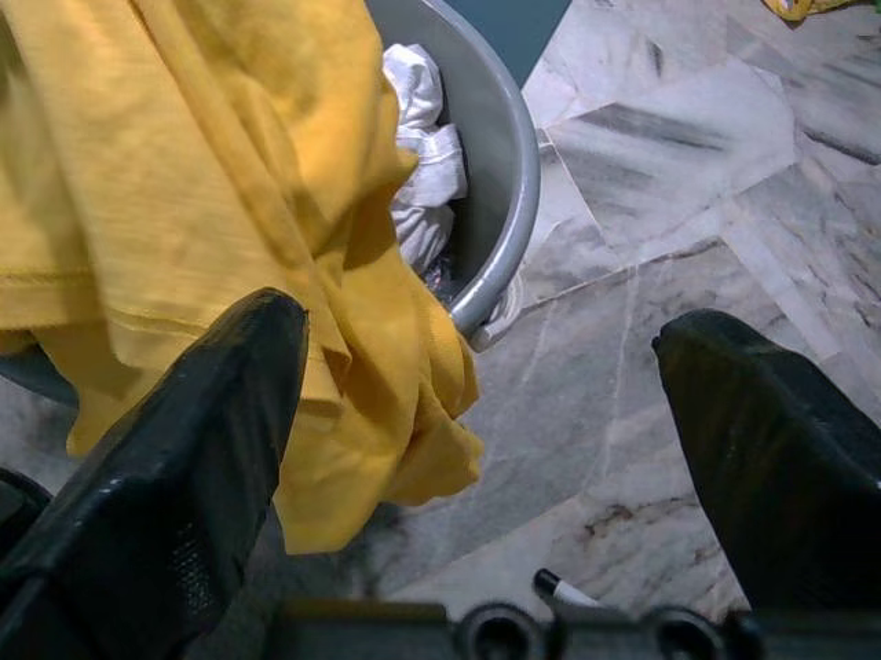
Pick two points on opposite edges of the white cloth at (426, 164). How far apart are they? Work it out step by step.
Physical size ~ 13.9 cm
Edges: (420, 47), (432, 258)
Size in pixels = sqrt((432 - 420)**2 + (258 - 47)**2) = 211 px
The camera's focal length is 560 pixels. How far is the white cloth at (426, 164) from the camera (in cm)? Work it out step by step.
Depth = focal length * physical size / size in pixels = 560 * 13.9 / 211 = 36.9 cm
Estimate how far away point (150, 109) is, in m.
0.149
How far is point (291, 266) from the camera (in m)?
0.168
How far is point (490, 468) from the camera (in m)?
0.822
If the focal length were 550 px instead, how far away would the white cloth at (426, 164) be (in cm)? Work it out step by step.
Depth = focal length * physical size / size in pixels = 550 * 13.9 / 211 = 36.2 cm
